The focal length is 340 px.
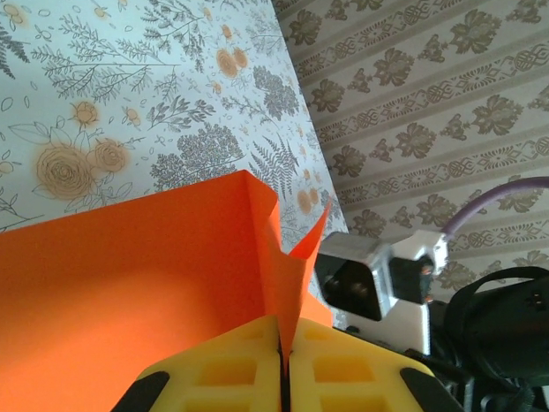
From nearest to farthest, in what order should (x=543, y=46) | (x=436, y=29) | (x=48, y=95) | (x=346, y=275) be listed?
(x=346, y=275) < (x=48, y=95) < (x=543, y=46) < (x=436, y=29)

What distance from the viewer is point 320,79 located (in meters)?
0.700

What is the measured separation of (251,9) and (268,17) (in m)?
0.052

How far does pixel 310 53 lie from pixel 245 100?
28.6 centimetres

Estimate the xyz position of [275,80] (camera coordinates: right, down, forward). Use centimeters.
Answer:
(0.2, -21.0, 57.7)

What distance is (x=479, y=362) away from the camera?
217mm

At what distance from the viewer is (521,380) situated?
232 millimetres

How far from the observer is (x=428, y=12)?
57.7cm

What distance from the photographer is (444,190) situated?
0.642m

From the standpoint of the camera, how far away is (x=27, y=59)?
0.845 ft

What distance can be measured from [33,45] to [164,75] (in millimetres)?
127

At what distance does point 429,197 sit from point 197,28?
501mm

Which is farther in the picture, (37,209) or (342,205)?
(342,205)

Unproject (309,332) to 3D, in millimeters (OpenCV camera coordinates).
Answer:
(8, 29, 79)

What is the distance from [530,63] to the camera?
528 millimetres

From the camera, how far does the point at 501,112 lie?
22.18 inches

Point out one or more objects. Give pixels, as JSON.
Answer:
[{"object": "paper", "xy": [142, 277]}]

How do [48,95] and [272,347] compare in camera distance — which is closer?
[272,347]
